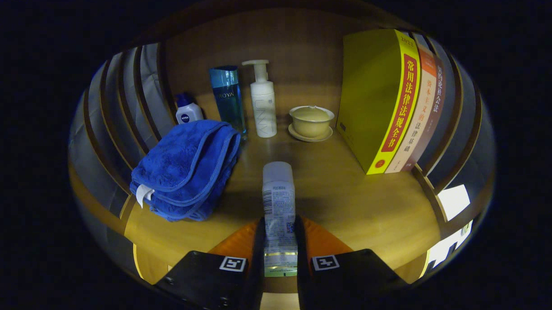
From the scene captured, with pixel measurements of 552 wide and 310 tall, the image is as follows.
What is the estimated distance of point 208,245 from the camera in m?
0.153

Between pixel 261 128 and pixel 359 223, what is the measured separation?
0.281m

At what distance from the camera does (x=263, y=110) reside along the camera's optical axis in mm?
285

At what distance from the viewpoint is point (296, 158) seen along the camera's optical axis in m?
0.291

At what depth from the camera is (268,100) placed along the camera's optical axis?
27.2cm

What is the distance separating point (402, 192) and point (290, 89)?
1.083 feet

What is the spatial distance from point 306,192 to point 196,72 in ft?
1.226

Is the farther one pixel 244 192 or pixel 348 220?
pixel 244 192

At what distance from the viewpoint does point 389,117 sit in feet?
0.482

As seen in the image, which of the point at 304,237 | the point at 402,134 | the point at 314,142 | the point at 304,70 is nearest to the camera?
the point at 304,237

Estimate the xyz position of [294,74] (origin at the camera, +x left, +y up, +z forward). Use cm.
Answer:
(-3.6, 19.4, 26.5)

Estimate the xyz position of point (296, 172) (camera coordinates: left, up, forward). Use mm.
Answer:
(-37, -36, 262)

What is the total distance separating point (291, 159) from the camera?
0.944 feet

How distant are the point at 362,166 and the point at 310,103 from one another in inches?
7.49

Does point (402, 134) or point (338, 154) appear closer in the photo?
point (402, 134)

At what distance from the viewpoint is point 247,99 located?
1.031 feet

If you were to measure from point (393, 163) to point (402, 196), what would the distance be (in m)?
0.074

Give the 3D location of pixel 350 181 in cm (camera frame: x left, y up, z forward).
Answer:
(-13.1, -5.2, 23.2)

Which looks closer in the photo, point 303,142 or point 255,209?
point 255,209

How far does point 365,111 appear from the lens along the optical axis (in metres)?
0.205

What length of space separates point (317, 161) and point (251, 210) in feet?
0.525

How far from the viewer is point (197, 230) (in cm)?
17.2

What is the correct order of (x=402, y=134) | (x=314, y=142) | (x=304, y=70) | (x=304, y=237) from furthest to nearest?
(x=314, y=142) → (x=304, y=70) → (x=402, y=134) → (x=304, y=237)
